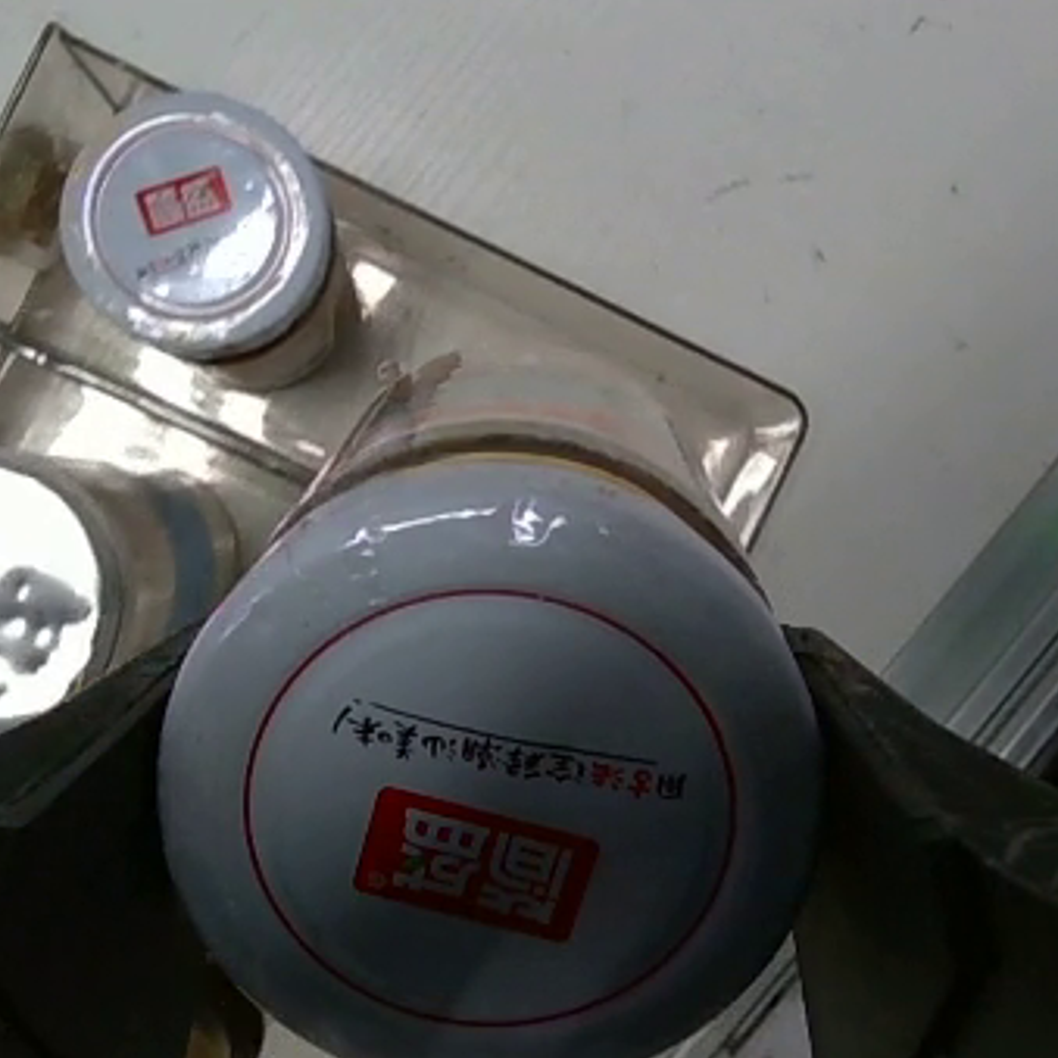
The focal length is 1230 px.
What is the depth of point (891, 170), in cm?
40.1
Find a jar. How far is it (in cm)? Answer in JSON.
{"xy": [494, 706], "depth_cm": 10.8}
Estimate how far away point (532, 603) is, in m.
0.106
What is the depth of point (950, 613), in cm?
41.1
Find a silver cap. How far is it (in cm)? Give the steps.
Pixel: (195, 213)
Endpoints: (109, 136), (295, 321)
Size in pixels = sqrt((295 - 109)^2 + (321 - 136)^2) = 262 px
Physical size ≈ 6.0 cm
Distance from the camera = focal length * physical size / size in pixels = 1230 * 6.0 / 262 = 28.2 cm
